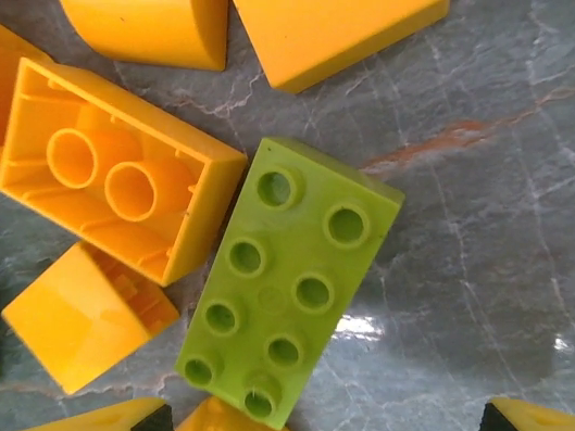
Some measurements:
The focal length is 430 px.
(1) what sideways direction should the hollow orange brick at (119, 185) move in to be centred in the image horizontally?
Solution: right
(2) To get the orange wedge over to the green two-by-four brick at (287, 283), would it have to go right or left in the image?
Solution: right
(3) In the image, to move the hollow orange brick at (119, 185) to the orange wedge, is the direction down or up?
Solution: down
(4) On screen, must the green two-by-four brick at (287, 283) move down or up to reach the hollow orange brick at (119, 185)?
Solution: up
